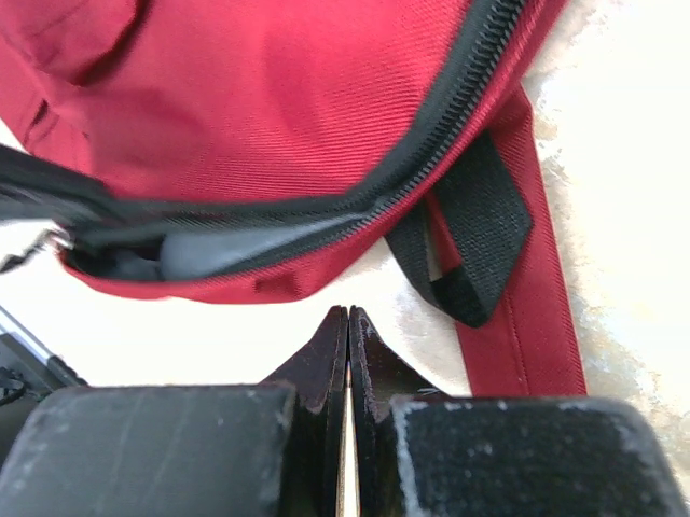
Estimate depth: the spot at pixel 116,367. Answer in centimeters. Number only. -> 30.3
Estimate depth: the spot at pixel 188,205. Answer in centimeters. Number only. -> 14.4
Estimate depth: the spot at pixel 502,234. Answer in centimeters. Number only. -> 13.7
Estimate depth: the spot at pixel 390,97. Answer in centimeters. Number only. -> 12.6
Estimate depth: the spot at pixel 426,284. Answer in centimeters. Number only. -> 15.2
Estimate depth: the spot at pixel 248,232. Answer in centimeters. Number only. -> 13.9
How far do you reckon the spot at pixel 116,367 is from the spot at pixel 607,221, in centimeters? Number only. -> 31.5
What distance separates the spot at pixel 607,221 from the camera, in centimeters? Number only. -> 14.0
